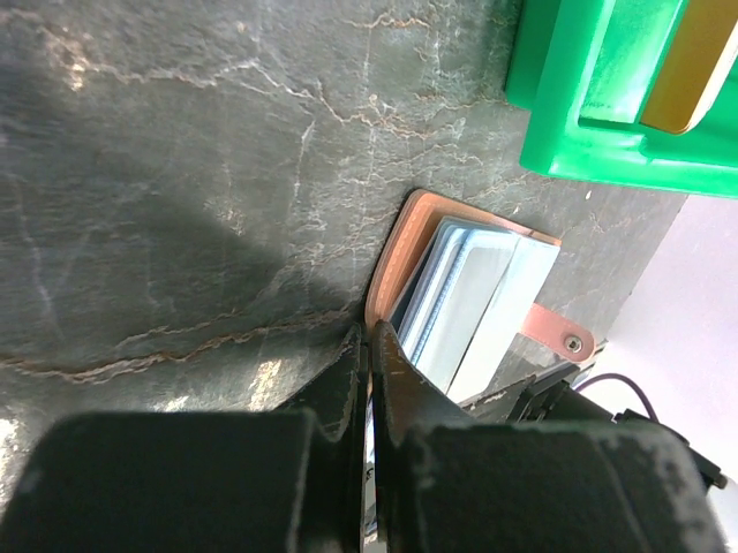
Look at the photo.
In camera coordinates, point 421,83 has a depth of 11.7 cm.
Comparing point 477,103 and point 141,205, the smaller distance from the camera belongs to point 141,205.
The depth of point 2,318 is 7.1 cm.
